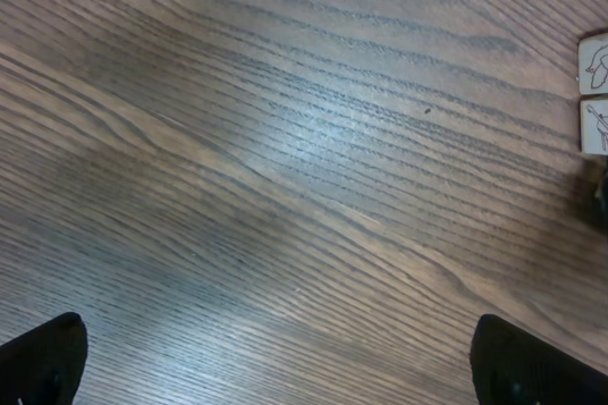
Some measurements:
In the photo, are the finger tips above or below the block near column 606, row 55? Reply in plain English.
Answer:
The finger tips appear below the block near column 606, row 55 in the photo.
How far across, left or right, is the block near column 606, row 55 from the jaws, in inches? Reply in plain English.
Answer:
From here, 6.7 inches to the right.
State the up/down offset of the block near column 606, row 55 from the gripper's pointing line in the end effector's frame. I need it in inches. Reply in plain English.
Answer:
Target offset 2.3 inches up.
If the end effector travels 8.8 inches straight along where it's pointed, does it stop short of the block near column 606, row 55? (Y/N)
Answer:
N
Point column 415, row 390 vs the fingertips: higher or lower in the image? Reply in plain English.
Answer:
Point column 415, row 390 is lower in the image.
